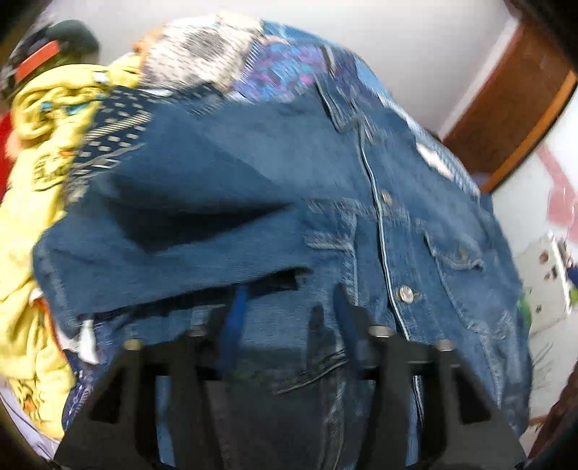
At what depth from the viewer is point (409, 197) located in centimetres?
24.2

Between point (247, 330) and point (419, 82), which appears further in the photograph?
point (419, 82)

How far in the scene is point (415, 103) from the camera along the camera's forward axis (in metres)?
1.484

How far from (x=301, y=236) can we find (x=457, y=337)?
16.3cm

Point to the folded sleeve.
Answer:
(173, 231)

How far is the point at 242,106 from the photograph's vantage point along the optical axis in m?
0.238

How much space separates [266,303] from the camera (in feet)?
0.498

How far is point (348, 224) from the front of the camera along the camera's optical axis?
0.624 ft

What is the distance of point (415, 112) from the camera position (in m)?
1.581

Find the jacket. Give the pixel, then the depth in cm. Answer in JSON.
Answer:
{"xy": [415, 224], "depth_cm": 22.1}

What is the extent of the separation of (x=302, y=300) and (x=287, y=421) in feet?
0.279

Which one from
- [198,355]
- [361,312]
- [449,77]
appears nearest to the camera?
[198,355]

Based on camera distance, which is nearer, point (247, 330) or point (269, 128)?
point (247, 330)

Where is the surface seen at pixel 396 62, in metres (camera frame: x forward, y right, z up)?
(1.128, 0.789, 1.263)

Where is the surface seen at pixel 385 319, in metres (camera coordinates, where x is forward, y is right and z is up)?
(0.143, 0.070, -0.063)

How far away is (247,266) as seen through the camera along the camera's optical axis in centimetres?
14.5

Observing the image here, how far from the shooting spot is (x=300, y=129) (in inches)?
9.45

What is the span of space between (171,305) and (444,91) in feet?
7.567

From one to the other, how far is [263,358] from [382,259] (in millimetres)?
126
